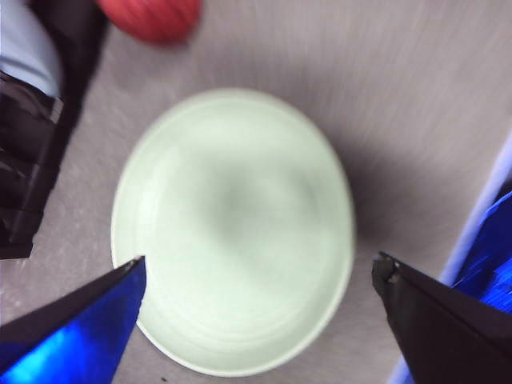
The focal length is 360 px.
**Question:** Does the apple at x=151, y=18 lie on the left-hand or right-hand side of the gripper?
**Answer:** left

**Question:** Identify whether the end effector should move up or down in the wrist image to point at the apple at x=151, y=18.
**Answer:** up

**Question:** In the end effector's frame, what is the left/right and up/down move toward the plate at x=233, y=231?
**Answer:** 2.3 cm to the left and 6.1 cm down

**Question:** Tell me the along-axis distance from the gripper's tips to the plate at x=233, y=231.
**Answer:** 14.9 cm

